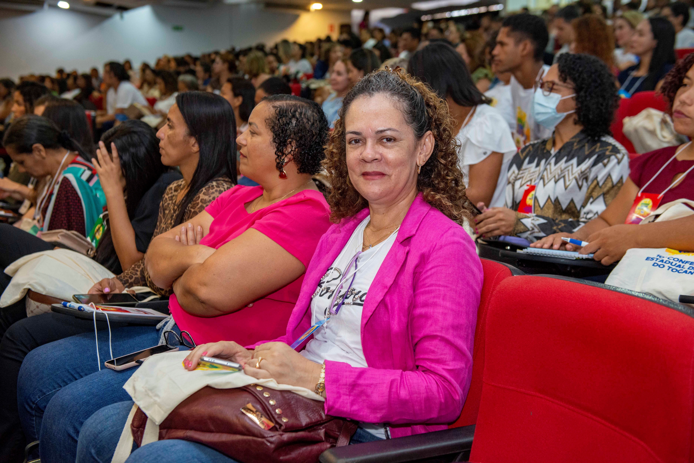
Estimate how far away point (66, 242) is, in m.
2.940
